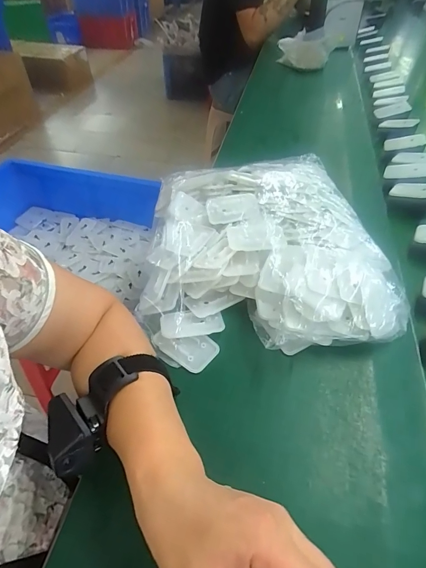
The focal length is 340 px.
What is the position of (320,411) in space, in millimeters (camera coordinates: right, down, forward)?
(100, 118, 326)

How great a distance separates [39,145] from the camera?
191.8 cm

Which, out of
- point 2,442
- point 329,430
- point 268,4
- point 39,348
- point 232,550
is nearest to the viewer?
point 232,550

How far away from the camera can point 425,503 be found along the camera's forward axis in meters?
0.277

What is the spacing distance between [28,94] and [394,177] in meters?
2.099

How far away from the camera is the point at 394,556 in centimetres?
25.5

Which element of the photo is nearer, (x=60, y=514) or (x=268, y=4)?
(x=60, y=514)

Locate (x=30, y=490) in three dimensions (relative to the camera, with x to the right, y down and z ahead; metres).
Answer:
(-0.165, 0.186, 0.322)

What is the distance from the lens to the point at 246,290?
15.50 inches

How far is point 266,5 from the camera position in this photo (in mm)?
955

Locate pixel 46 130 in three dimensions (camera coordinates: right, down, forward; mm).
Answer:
(-957, -883, 1947)

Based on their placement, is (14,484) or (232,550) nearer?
(232,550)

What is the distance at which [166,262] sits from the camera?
0.420m

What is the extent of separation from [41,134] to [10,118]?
6.48 inches

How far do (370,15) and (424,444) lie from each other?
4.400 feet

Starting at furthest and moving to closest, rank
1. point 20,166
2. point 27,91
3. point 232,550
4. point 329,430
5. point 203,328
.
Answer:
point 27,91 → point 20,166 → point 203,328 → point 329,430 → point 232,550

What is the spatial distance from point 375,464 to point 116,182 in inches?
29.00

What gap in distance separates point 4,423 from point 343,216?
0.410m

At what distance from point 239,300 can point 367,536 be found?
23.5 cm

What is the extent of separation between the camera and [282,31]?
38.15 inches

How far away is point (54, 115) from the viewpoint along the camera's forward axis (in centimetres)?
195.4

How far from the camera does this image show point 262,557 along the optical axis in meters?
0.171
